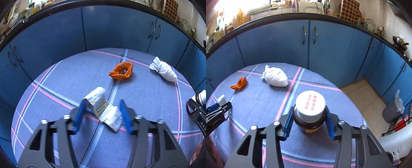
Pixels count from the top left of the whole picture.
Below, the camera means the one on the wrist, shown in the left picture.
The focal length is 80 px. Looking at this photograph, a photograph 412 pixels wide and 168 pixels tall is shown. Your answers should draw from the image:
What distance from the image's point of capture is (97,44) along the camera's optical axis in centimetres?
32.2

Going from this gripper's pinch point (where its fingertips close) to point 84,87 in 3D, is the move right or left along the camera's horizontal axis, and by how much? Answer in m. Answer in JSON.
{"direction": "left", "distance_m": 0.034}

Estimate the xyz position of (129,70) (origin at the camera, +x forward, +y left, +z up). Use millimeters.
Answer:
(153, -54, 25)

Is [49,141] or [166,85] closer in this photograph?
[49,141]

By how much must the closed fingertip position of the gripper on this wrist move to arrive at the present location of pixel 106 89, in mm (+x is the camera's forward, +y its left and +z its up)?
(13, -7, 24)

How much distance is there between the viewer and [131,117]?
0.075 meters

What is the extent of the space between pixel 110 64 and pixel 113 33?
207mm

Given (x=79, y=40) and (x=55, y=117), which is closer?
(x=55, y=117)

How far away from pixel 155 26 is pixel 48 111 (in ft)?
1.809

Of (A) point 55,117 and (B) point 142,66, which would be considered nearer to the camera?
(A) point 55,117

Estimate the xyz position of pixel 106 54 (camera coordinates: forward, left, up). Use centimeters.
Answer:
(20.5, -1.1, 7.6)

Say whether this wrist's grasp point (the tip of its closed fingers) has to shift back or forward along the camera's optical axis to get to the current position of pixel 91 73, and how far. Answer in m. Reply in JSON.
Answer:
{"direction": "forward", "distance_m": 0.035}

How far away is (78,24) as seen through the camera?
228 mm

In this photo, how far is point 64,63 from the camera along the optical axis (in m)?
0.187

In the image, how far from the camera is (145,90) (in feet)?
0.465

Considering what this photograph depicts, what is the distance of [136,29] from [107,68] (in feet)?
0.953

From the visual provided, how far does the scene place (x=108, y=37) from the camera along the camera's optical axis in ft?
1.002

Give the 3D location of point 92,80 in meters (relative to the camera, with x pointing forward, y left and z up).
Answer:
(0.155, 0.021, 0.004)

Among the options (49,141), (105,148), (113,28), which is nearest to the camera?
(49,141)

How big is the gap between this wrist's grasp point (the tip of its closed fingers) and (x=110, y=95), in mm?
20

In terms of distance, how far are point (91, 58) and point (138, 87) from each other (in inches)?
5.19

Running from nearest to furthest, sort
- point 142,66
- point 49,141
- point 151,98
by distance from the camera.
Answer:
point 49,141, point 151,98, point 142,66

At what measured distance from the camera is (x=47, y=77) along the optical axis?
0.530ft

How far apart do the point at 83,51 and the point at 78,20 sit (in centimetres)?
14.5

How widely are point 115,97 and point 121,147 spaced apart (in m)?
0.083

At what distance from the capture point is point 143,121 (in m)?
0.067

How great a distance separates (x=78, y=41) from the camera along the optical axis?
284 millimetres
